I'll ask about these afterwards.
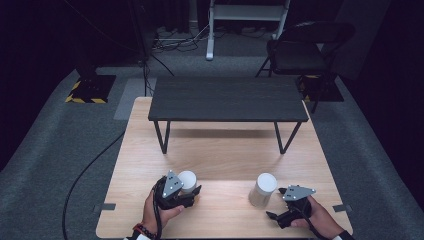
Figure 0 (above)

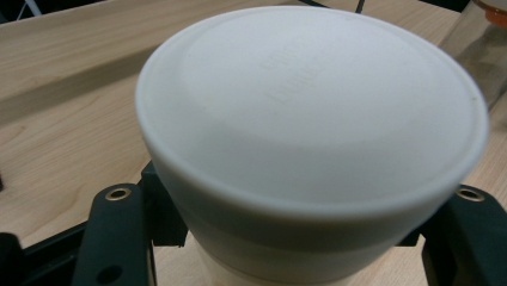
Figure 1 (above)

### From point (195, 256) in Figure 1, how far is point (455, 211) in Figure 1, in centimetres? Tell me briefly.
Straight line: 11.3 centimeters.

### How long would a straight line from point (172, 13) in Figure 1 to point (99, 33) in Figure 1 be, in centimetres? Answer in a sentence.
I get 9.8 centimeters.

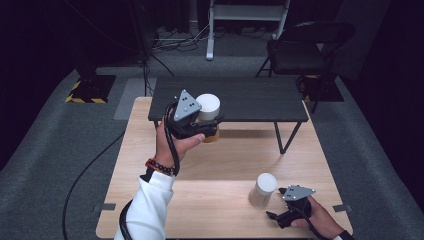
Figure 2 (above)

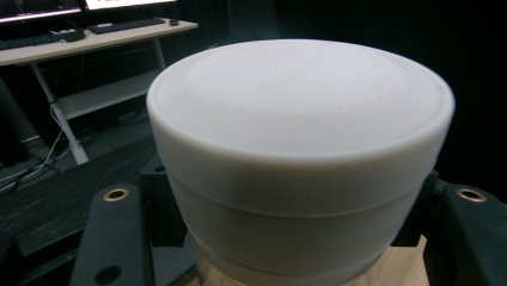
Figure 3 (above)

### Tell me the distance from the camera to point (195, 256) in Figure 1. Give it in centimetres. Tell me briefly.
Looks like 13.3 centimeters.

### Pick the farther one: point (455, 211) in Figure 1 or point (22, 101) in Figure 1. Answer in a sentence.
Point (22, 101) in Figure 1 lies farther out.

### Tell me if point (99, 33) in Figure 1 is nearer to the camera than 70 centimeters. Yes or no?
Yes.

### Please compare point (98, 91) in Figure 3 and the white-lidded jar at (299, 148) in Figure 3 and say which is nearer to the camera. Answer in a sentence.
The white-lidded jar at (299, 148) in Figure 3 is the nearer one.

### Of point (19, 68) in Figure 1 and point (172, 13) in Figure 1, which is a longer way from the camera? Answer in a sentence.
It would be point (172, 13) in Figure 1.

